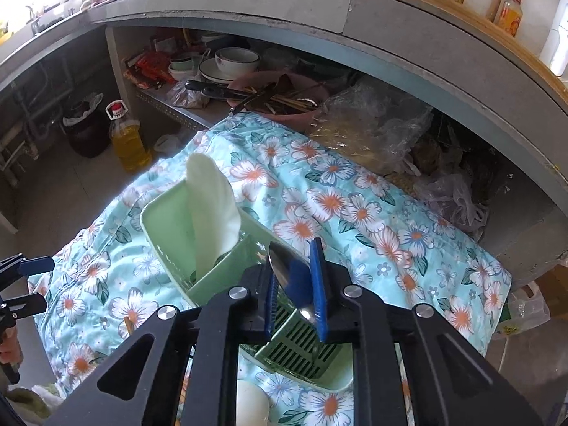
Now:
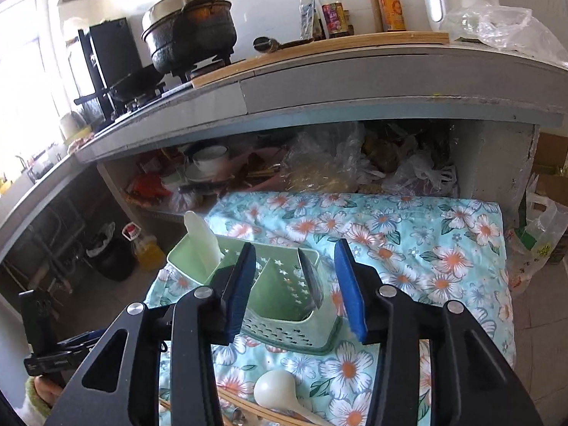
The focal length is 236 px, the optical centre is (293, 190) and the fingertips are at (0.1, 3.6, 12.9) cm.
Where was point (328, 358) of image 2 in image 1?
[313, 389]
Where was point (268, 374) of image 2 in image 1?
[240, 385]
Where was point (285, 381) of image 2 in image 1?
[259, 401]
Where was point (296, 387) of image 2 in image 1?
[269, 411]
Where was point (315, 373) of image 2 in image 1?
[294, 401]
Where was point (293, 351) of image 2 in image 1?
[275, 369]
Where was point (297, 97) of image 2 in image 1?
[426, 57]
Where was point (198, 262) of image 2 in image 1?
[187, 221]
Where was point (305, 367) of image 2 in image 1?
[284, 391]
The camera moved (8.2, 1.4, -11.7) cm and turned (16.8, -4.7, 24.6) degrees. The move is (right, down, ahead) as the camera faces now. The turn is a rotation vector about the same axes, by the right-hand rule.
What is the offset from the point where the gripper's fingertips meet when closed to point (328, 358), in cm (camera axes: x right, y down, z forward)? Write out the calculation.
In image 1: (313, 389)
Lens distortion: too large to triangulate
Depth by eye ~ 22.4 cm
Right of the camera ~ 4.2 cm
Down from the camera ~ 19.8 cm
From the fingertips = (right, down, depth) - fingertips = (4.2, 19.8, 22.4) - (0.1, 3.6, 12.9) = (4.1, 16.2, 9.5) cm
Between the fingers? no
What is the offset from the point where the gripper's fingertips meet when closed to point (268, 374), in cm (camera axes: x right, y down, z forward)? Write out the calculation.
In image 1: (240, 385)
Lens distortion: too large to triangulate
Depth by eye ~ 22.3 cm
Right of the camera ~ -3.1 cm
Down from the camera ~ 22.5 cm
From the fingertips = (right, down, depth) - fingertips = (-3.1, 22.5, 22.3) - (0.1, 3.6, 12.9) = (-3.2, 18.9, 9.4) cm
Between the fingers? no
